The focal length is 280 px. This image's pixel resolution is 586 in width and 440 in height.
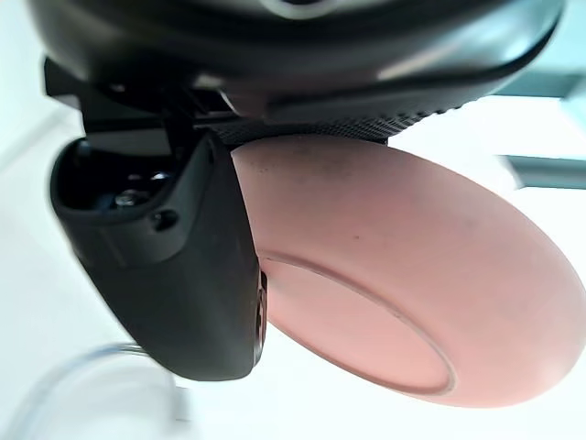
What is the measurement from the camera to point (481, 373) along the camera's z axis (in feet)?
0.31

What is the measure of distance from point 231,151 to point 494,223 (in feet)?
0.27

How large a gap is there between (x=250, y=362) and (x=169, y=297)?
0.04 metres

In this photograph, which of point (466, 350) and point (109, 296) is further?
point (466, 350)

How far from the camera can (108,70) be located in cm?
4.6

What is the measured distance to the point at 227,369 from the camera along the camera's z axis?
3.00 inches

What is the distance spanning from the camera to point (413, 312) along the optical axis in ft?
0.27

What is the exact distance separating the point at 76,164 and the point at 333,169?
63 mm

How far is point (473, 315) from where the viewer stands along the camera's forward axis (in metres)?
0.08

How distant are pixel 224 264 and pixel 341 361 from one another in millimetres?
174

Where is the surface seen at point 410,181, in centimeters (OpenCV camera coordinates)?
(3.3, -1.2, 8.0)

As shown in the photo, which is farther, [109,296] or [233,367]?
[233,367]

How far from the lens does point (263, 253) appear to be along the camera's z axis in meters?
0.09

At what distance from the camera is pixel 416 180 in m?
0.08

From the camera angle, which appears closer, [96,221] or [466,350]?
[96,221]

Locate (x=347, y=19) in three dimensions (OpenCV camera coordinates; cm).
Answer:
(0.7, -3.0, 4.0)

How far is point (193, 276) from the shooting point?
2.17 inches

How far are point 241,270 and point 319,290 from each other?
0.307 ft

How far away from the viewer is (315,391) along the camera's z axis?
484 mm

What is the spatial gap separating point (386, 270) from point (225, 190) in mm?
50

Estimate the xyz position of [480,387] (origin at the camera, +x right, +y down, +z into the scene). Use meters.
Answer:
(0.069, 0.061, 0.103)
